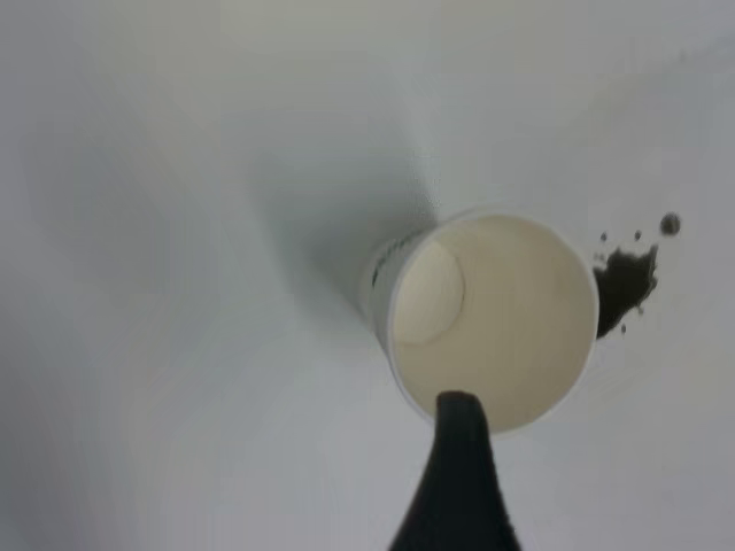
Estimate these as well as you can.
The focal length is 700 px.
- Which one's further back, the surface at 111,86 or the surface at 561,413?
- the surface at 561,413
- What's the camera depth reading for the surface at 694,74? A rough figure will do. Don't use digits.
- seventeen inches
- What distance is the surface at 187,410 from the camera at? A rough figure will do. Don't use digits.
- fifteen inches
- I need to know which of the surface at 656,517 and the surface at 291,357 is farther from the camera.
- the surface at 656,517
